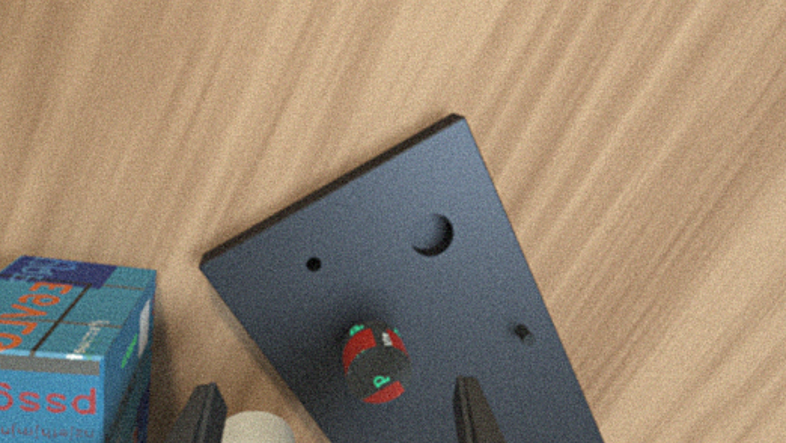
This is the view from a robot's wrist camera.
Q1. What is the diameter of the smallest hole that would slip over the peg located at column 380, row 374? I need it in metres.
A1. 0.021

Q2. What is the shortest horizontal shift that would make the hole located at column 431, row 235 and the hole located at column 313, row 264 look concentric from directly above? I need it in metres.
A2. 0.038

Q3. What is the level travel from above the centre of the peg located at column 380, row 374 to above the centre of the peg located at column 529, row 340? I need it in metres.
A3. 0.054

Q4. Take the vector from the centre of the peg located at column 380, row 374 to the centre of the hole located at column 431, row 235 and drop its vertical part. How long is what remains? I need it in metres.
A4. 0.044

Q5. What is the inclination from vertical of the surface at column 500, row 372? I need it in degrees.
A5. 90

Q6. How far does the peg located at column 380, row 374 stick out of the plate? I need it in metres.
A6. 0.016

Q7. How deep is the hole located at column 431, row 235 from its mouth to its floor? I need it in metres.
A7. 0.008

